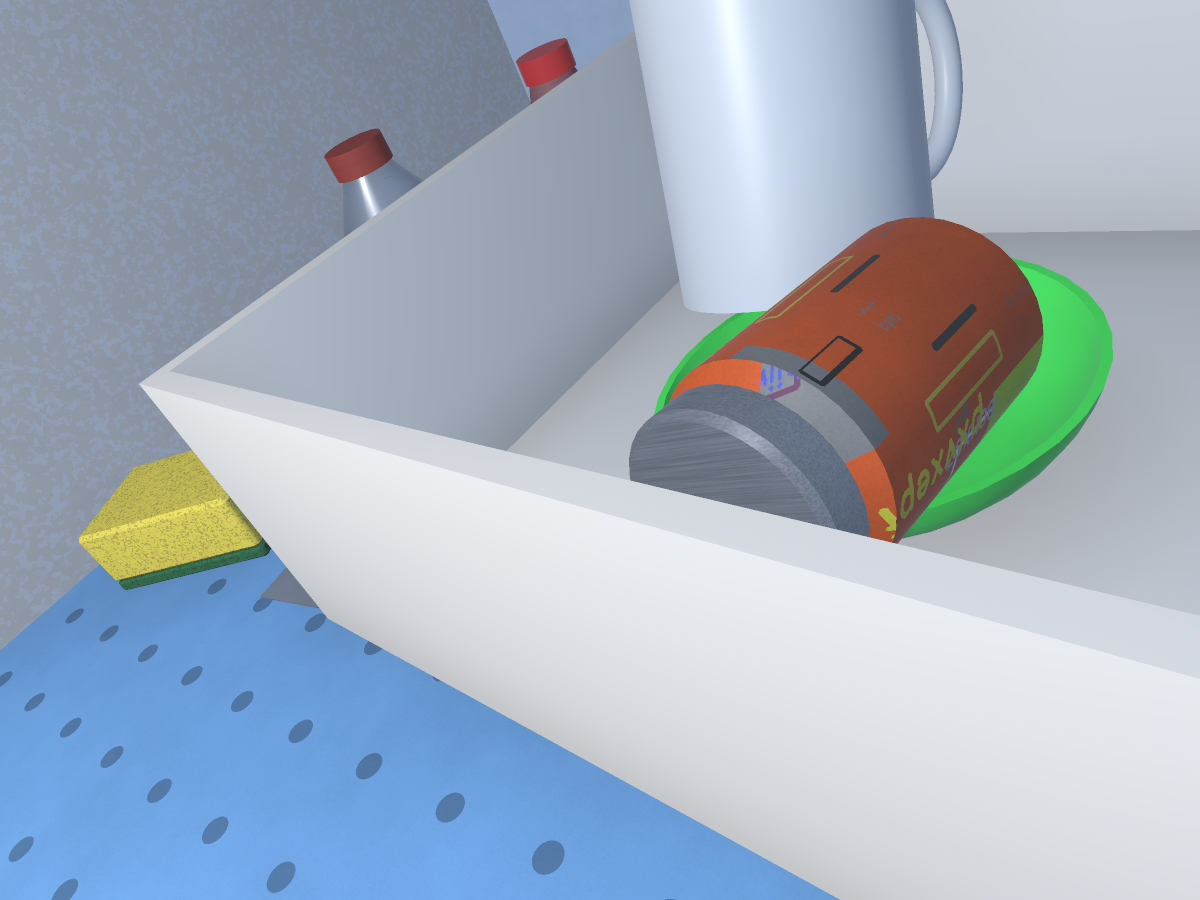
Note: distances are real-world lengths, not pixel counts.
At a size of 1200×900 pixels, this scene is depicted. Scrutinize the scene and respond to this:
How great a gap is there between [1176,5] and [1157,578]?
201mm

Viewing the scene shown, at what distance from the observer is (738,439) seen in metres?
0.186

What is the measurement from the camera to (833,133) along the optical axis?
274 mm

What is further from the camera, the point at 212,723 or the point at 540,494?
the point at 212,723

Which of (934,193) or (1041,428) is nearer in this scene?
(1041,428)

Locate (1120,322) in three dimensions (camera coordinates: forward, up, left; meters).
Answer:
(0.324, 0.045, -0.186)

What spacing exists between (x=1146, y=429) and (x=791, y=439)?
0.161 m

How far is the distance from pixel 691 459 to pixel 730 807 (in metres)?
0.084

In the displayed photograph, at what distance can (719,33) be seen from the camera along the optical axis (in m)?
0.272

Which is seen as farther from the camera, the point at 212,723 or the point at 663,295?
the point at 663,295

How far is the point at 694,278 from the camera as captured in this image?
31.4 cm

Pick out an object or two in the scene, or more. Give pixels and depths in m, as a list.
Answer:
- sponge (170, 525): 0.418 m

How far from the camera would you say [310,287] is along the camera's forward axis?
0.332m

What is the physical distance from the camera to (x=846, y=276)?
225mm

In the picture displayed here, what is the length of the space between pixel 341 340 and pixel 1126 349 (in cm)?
28.1

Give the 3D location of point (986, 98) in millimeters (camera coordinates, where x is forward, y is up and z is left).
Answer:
(365, 141, -155)

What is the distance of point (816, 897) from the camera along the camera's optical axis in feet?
0.696

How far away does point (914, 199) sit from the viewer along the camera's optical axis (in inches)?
11.50
